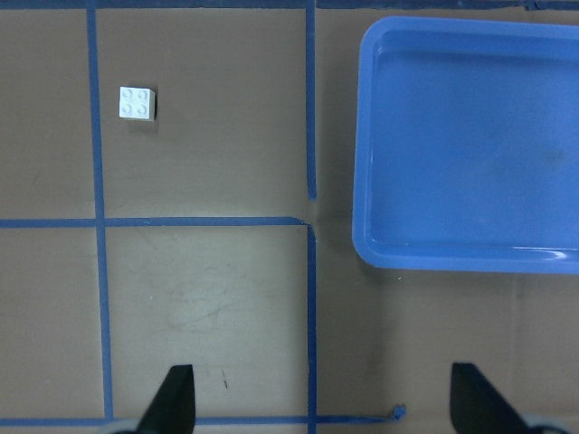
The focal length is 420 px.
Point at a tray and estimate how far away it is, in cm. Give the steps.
Position in the image: (467, 175)
Edges: (464, 269), (473, 21)
Size in pixels = √((473 − 464)² + (269 − 21)²) = 248 px
Actual size ≈ 25.8 cm
Depth = focal length × actual size ÷ size in pixels = 420 × 25.8 ÷ 248 = 43.7 cm
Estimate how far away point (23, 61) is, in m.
0.442
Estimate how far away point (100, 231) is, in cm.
47.0
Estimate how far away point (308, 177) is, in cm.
46.7
